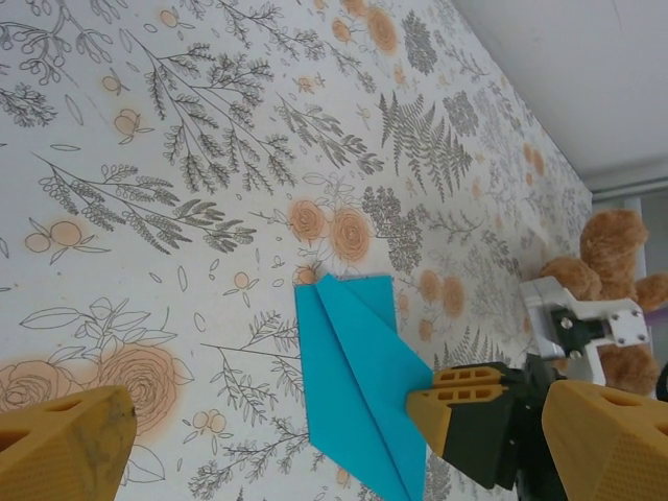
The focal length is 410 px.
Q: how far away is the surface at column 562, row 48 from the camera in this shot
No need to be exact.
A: approx. 55 cm
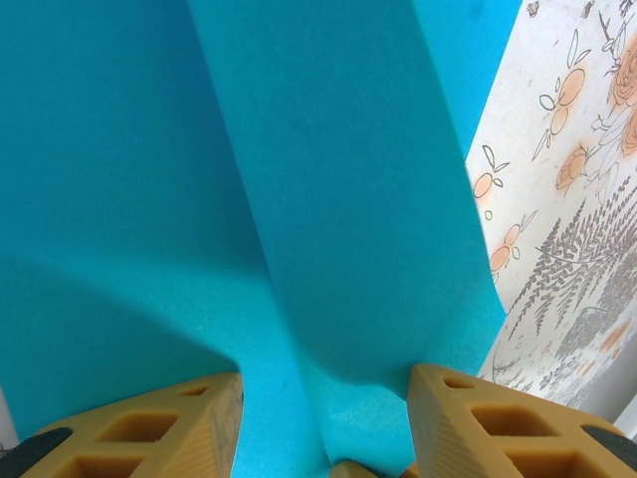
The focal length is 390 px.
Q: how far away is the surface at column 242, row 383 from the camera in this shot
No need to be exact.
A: approx. 9 cm
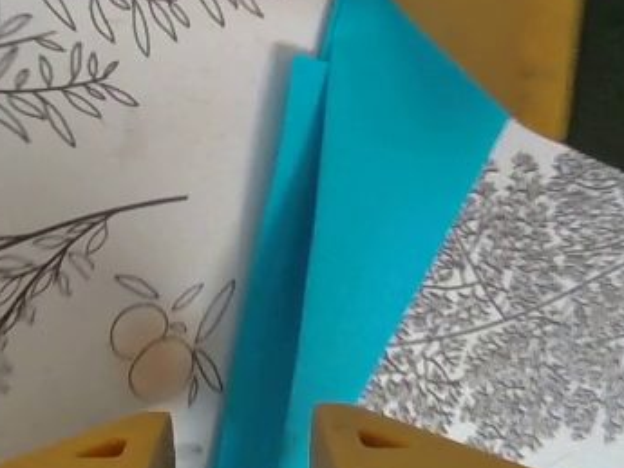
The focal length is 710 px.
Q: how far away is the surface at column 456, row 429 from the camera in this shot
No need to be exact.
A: approx. 15 cm
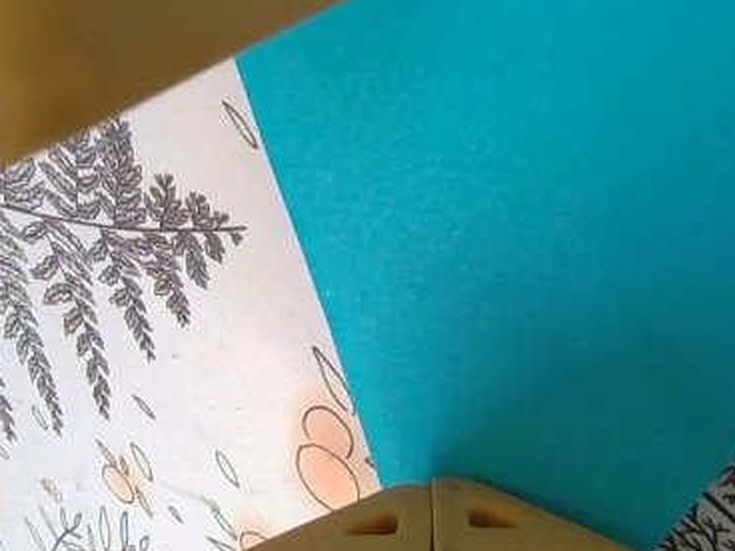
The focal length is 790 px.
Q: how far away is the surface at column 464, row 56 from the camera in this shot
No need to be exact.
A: approx. 7 cm
